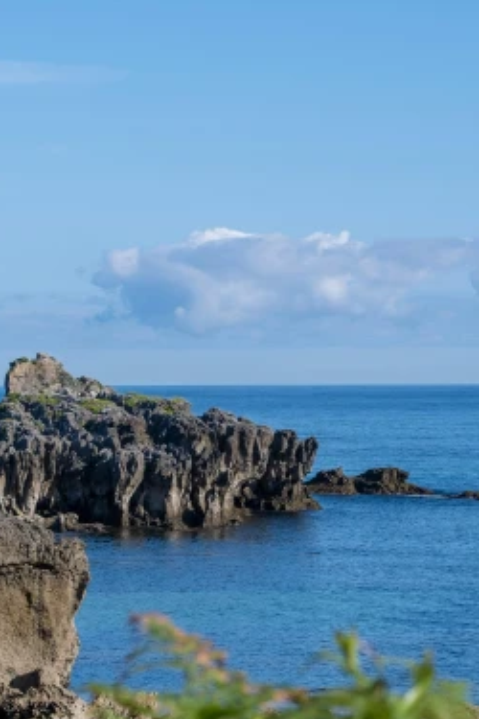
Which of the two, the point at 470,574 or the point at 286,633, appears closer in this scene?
the point at 286,633

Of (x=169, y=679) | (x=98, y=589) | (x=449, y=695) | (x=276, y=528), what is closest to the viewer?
(x=449, y=695)

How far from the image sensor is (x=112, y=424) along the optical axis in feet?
236

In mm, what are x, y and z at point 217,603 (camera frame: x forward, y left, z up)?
(45006, 658, -7290)

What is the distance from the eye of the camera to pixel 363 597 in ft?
154

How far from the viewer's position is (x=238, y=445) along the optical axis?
230 feet

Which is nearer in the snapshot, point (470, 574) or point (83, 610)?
point (83, 610)

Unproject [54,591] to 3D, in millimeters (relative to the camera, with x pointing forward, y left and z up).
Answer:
(19487, 2400, -3014)

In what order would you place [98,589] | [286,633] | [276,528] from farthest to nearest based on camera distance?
[276,528] > [98,589] > [286,633]

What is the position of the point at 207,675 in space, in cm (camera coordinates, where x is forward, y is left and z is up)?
(269, 6, -57)

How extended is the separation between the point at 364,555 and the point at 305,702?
55.6m

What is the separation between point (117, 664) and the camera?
32.3 meters

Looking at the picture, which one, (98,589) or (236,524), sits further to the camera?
(236,524)

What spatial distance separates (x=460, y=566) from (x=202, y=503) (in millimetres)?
15528

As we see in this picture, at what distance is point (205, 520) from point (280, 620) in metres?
23.9

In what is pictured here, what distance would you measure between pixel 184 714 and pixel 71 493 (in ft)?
209

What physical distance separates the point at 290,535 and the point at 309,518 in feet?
22.3

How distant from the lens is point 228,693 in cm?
267

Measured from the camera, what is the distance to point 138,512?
214 ft

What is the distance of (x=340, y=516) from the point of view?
70.7 meters

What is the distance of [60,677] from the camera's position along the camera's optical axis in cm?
1856

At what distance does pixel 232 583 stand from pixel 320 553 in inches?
363

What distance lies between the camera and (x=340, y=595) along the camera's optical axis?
47355 millimetres
